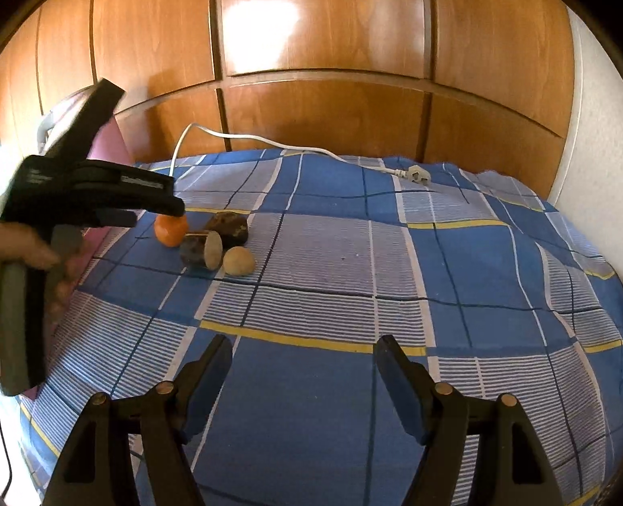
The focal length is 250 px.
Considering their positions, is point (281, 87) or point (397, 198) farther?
point (281, 87)

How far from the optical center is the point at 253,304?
0.18 m

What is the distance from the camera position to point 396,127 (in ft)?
1.33

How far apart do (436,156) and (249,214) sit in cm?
38.4

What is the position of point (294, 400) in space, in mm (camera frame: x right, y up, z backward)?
(-9, -86, -126)

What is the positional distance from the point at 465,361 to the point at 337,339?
0.318 ft

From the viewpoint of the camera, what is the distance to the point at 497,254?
0.22 m

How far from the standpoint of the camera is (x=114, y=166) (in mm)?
111

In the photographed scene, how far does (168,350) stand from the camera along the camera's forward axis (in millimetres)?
147

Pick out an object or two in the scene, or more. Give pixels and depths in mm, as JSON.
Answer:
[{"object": "pale round fruit", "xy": [239, 261], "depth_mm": 198}, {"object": "brown fruit", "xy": [228, 227], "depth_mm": 230}]

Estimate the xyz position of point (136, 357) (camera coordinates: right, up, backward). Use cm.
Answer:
(-12.9, -7.5, -13.8)

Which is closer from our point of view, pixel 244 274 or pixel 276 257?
pixel 244 274

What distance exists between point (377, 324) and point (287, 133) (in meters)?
0.40

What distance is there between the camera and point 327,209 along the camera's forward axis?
28.7 centimetres

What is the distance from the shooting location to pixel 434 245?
0.24 m

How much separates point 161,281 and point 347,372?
18.0cm

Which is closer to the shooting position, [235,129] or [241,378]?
[241,378]

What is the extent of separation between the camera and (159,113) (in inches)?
16.44
